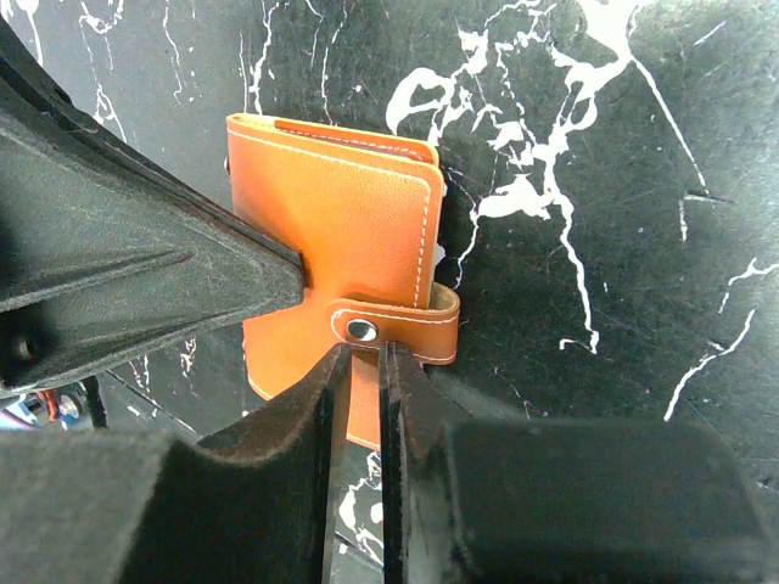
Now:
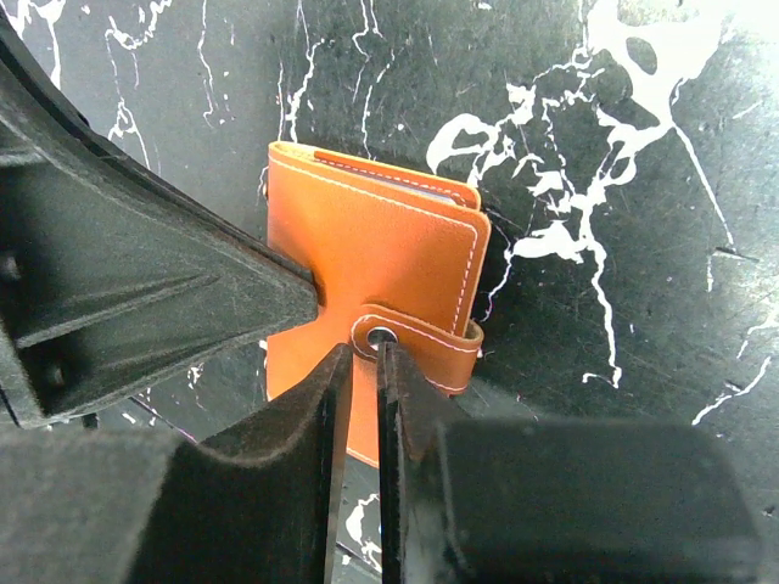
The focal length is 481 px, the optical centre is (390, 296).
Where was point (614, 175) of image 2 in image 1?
[574, 120]
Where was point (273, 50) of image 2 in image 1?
[232, 20]
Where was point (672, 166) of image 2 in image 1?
[634, 104]
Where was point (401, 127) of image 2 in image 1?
[358, 88]
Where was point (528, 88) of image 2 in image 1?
[481, 33]
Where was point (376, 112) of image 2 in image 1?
[334, 75]
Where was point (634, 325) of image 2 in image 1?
[608, 283]
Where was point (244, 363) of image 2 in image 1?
[231, 348]
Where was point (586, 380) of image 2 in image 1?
[563, 346]
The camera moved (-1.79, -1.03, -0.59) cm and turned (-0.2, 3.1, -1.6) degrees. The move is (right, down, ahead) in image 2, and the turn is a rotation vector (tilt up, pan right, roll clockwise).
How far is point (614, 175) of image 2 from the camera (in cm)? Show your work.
Same point in image 1: (574, 120)
Lens distortion: small
Corrected for the turn = (574, 120) rotated by (0.2, -3.1, 1.6) degrees = (550, 126)
Shift in x = 550 − 614 = -64 px
Pixels from centre = 550 − 390 = 160 px
Depth = (focal length × move right − pixels from centre × move ahead) ÷ shift = (481 × (-1.79) − 160 × (-0.59)) ÷ (-64) = (-860.99 − (-94.4)) ÷ (-64) = -766.59 ÷ (-64) = 12.0 cm
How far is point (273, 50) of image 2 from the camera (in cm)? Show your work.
Same point in image 1: (232, 20)
Lens distortion: small
Corrected for the turn = (232, 20) rotated by (0.2, -3.1, 1.6) degrees = (210, 8)
Shift in x = 210 − 273 = -63 px
Pixels from centre = 210 − 390 = -180 px
Depth = (focal length × move right − pixels from centre × move ahead) ÷ shift = (481 × (-1.79) − (-180) × (-0.59)) ÷ (-63) = (-860.99 − 106.2) ÷ (-63) = -967.19 ÷ (-63) = 15.4 cm
